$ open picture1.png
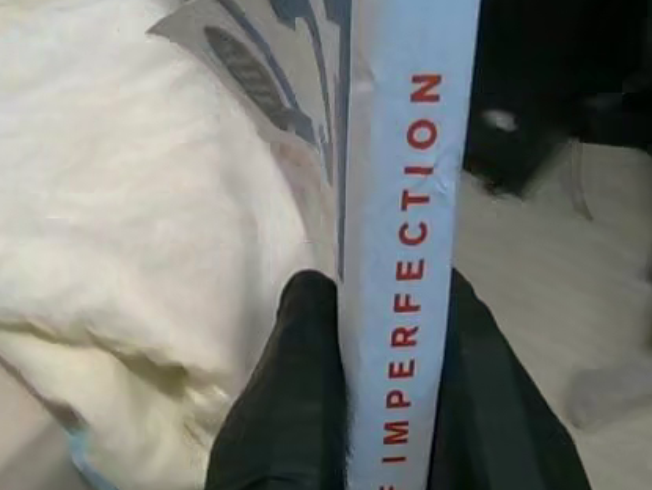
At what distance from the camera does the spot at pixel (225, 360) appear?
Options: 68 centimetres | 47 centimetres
47 centimetres

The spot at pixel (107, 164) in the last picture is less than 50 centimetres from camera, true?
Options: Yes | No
No

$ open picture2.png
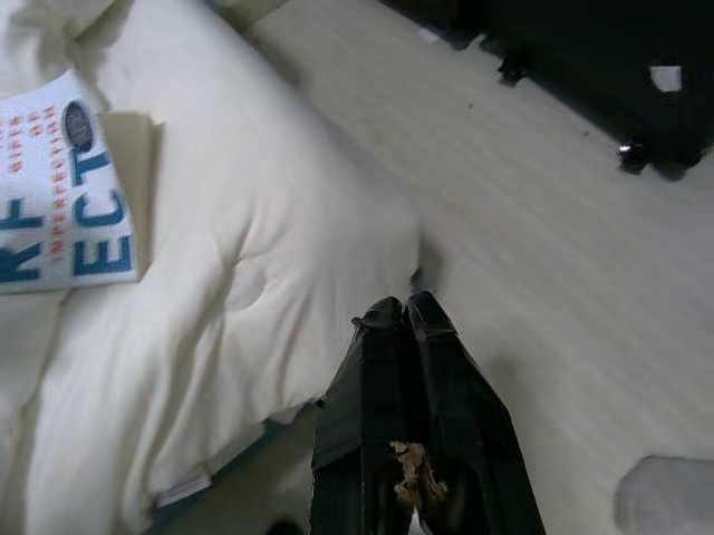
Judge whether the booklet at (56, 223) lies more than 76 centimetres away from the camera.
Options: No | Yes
No

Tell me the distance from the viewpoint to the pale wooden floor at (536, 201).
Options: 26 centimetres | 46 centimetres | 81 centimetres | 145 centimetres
81 centimetres

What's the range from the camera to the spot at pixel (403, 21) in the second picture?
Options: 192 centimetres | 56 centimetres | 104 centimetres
104 centimetres

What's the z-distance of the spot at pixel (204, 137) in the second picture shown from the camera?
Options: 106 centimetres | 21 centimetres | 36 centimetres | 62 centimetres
36 centimetres

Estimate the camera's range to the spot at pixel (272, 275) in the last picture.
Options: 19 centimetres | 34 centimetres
34 centimetres

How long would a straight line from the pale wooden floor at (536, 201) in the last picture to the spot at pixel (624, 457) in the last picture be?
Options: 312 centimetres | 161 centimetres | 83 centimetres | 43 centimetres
43 centimetres

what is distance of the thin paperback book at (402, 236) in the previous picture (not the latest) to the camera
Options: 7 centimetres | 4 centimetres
7 centimetres

